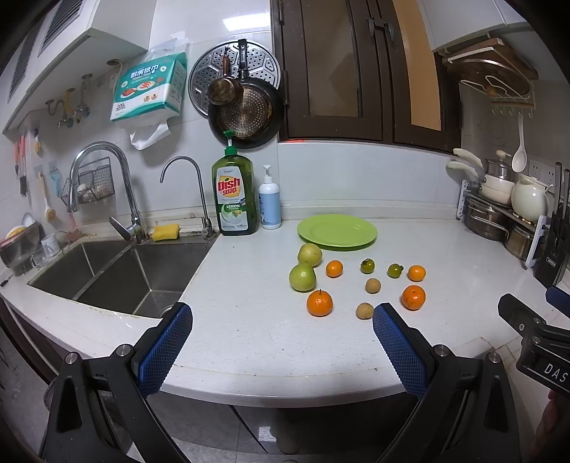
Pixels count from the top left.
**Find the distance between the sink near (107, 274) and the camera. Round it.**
50 cm.

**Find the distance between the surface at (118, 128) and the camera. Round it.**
57 cm.

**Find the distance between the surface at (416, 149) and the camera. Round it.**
62 cm.

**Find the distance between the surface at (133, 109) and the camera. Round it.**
44 cm.

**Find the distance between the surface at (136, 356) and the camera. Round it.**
6 cm.

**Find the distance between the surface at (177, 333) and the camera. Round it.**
9 cm.

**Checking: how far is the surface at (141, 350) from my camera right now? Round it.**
6 cm.

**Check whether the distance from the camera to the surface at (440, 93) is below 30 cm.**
No.

